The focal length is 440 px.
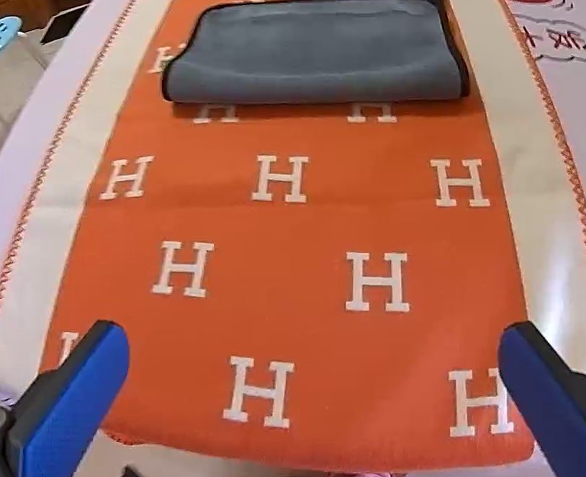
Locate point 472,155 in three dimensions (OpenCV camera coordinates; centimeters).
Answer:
(15.3, -6.8, 34.8)

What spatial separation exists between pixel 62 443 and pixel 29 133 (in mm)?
493

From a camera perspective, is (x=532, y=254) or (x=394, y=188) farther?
(x=394, y=188)

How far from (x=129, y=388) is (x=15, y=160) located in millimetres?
318

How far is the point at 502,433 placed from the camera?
24.6 cm

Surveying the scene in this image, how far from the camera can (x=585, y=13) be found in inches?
16.72

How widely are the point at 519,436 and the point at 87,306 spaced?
0.339 m

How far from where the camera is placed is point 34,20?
2.042m

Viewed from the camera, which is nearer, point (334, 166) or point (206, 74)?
point (334, 166)

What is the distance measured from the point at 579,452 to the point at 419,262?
24.9 centimetres

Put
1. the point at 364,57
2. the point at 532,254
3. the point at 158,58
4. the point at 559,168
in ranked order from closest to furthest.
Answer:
the point at 532,254 → the point at 559,168 → the point at 364,57 → the point at 158,58

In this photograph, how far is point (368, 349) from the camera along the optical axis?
0.290 meters

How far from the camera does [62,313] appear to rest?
1.105 feet

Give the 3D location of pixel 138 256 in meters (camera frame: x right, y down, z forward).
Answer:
(-0.128, 0.017, 0.351)

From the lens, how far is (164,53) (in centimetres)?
48.1

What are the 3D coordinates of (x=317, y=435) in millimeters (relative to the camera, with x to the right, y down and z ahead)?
(15, 129, 268)

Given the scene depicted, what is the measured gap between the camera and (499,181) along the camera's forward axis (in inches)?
13.09

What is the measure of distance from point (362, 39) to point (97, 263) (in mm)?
338

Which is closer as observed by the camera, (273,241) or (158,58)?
(273,241)

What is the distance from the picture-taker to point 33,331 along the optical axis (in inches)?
13.05

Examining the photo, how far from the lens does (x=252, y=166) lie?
376 mm

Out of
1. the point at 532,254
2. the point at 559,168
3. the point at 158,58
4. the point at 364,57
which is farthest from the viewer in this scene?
the point at 158,58

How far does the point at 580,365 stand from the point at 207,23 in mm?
515
